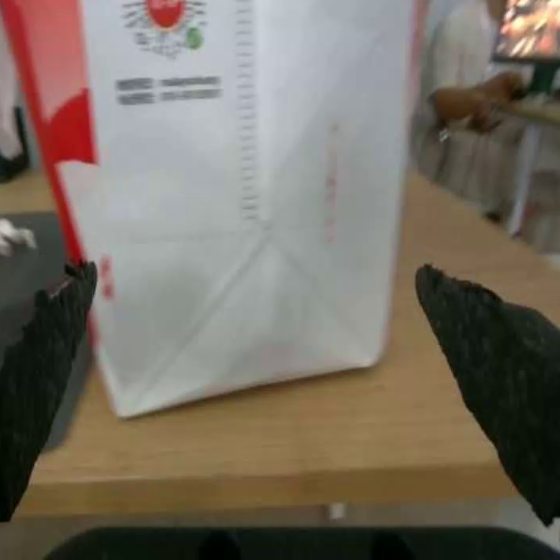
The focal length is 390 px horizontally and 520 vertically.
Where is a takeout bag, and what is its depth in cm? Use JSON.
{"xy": [222, 130], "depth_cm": 22.8}
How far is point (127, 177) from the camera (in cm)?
23.0
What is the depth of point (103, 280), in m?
0.248
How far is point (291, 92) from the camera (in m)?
0.228
